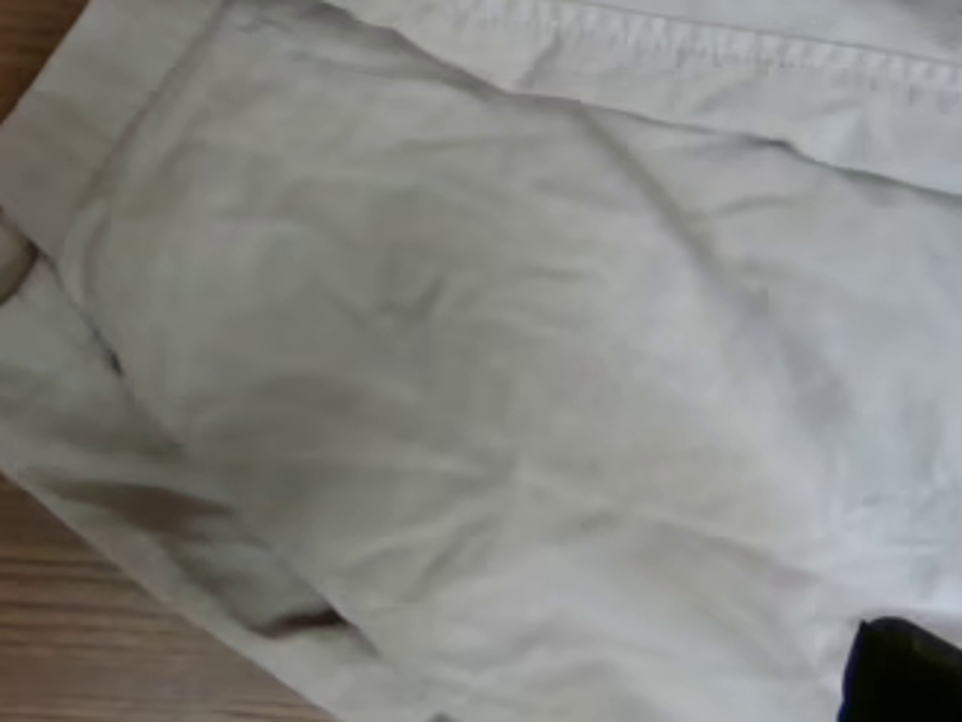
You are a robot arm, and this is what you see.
The remaining forward travel before the fingers are even with the cloth near (643, 286) is 197 millimetres.
To bring the tool in line with the cloth near (643, 286), nudge it right.
